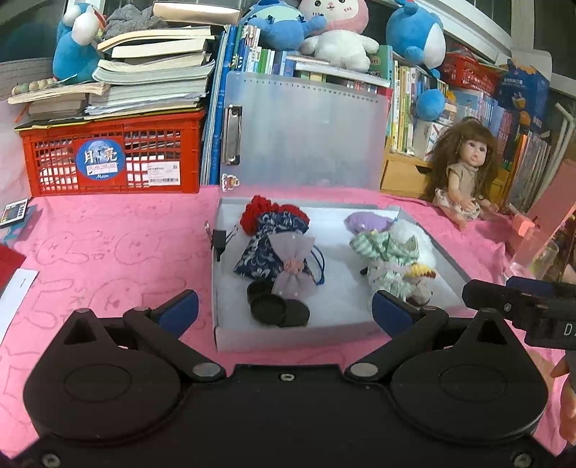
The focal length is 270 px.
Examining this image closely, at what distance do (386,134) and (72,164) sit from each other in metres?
0.626

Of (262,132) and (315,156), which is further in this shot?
(315,156)

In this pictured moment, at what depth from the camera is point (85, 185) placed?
1.288ft

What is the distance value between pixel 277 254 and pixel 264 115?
10.35 inches

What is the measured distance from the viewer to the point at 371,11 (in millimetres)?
509

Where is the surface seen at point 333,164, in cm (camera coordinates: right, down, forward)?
(8.8, -12.0, 49.9)

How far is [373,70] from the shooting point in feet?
1.669

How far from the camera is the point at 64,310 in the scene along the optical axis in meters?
0.189

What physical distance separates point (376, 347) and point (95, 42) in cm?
61.9

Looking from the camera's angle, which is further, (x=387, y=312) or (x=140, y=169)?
(x=140, y=169)

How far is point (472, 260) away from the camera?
381 mm

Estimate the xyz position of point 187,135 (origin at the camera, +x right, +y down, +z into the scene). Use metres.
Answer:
(-0.163, -0.150, 0.400)

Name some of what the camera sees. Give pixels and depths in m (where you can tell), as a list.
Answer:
- blue-patterned drawstring pouch (263,248): 0.281 m
- sheer lilac pouch (293,266): 0.261 m
- shallow translucent box (221,288)
- black binder clip (220,239): 0.281 m
- pink-clothed desk (108,252): 0.278 m

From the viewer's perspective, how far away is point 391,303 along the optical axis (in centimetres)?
11.5

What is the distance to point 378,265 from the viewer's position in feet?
0.875

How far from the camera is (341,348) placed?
0.716ft

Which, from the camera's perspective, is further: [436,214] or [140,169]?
[436,214]

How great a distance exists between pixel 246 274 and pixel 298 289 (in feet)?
0.179
